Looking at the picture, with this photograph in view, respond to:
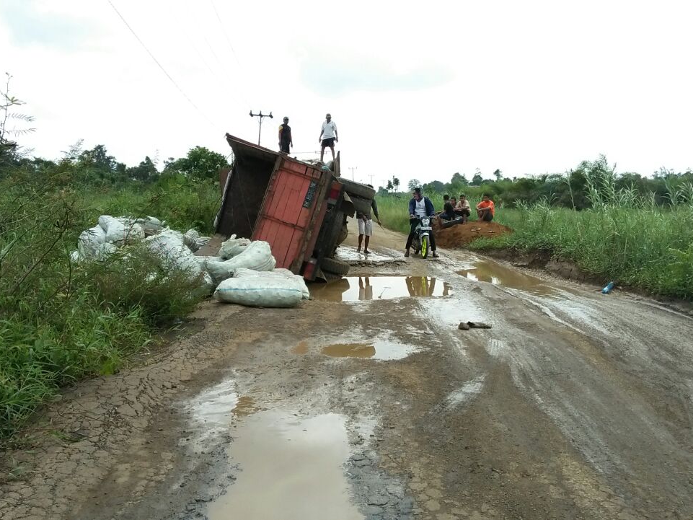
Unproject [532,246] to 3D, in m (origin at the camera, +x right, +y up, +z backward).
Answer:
(4.32, 0.32, -14.33)

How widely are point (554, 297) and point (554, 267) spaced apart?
12.9ft

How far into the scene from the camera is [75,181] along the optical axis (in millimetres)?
4701

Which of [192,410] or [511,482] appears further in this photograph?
[192,410]

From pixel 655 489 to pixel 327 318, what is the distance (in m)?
4.19

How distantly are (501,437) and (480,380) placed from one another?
1.05m

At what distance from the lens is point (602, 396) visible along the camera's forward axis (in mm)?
4335

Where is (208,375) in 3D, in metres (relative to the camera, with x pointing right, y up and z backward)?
(-1.07, -0.90, -4.68)

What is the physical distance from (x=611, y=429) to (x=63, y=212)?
13.0ft

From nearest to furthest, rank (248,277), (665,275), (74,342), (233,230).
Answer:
(74,342)
(248,277)
(665,275)
(233,230)

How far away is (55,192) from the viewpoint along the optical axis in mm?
4473

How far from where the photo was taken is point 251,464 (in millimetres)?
3236

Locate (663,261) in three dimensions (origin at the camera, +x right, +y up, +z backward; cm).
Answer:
(482, -2, -948)

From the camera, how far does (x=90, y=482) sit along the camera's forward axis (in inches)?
115

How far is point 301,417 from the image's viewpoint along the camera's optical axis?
152 inches

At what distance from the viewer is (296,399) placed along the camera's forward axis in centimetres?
418

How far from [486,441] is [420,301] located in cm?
475

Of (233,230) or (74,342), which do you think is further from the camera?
(233,230)

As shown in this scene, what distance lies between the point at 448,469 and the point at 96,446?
1.91m

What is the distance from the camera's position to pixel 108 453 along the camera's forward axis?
3.25 m

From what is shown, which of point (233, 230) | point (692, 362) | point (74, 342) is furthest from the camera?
point (233, 230)

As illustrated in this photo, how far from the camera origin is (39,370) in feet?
12.6
